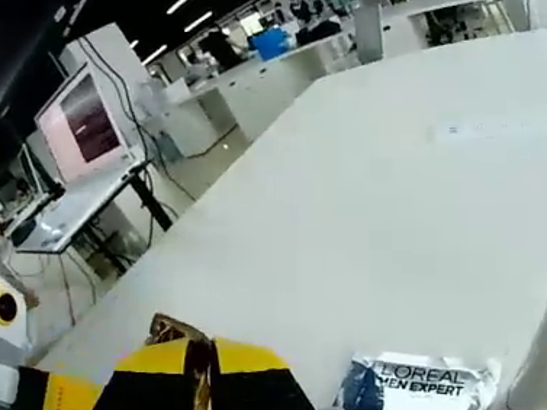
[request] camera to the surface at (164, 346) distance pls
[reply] 92 mm, roughly.
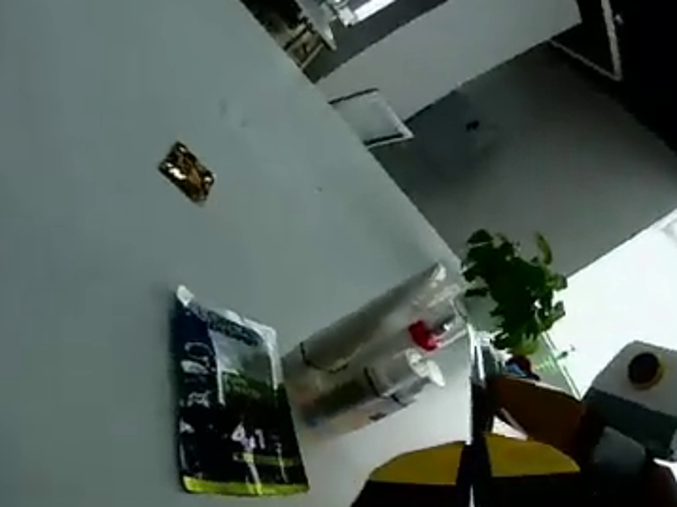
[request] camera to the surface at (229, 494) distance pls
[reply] 233 mm, roughly.
